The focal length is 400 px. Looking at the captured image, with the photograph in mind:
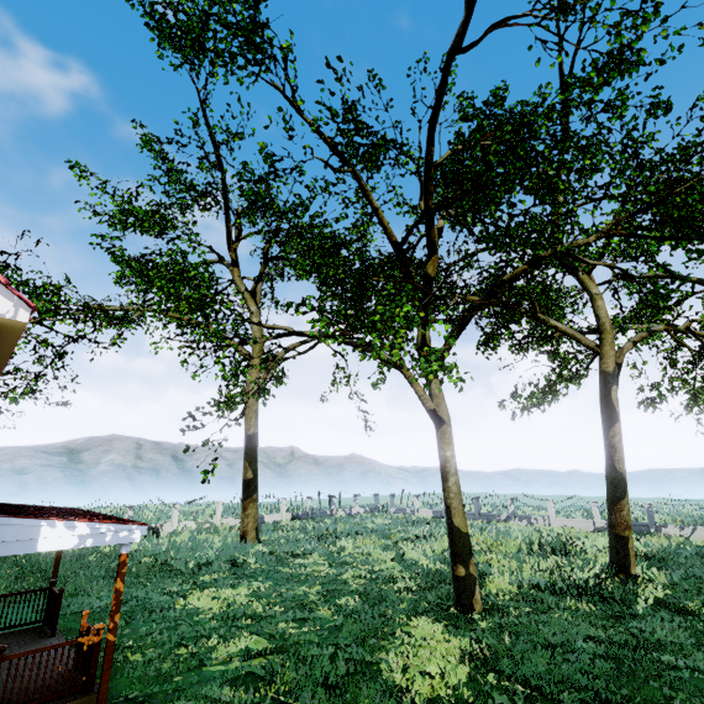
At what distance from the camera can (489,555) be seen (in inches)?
764

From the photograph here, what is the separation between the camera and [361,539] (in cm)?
2372

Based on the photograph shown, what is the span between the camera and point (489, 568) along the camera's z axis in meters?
17.5

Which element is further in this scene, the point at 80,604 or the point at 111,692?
the point at 80,604

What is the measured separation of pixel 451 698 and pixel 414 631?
11.7 feet

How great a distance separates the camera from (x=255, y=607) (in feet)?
41.8

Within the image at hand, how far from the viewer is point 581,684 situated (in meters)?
7.99

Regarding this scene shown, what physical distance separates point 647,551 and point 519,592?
10.7m

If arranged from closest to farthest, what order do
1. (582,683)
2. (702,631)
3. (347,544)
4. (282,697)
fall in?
(282,697)
(582,683)
(702,631)
(347,544)

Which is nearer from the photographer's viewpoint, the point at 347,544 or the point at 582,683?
the point at 582,683

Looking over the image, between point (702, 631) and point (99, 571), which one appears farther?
point (99, 571)

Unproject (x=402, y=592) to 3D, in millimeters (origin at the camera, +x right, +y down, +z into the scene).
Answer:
(1826, 8725, 14387)

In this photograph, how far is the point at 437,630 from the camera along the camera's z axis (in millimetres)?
10973

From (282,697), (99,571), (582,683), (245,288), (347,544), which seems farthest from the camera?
(245,288)

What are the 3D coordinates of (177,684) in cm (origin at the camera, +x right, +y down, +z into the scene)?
(-360, 687, 820)

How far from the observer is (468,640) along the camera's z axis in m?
9.81

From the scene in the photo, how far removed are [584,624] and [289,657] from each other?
26.5 ft

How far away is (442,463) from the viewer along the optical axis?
1396 cm

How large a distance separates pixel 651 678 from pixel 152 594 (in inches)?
590

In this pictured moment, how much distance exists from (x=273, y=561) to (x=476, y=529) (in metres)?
14.0

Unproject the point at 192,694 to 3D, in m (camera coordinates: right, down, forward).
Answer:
(-3.14, 6.75, 7.83)

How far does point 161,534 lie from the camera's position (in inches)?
1075

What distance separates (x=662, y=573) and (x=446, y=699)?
1297cm
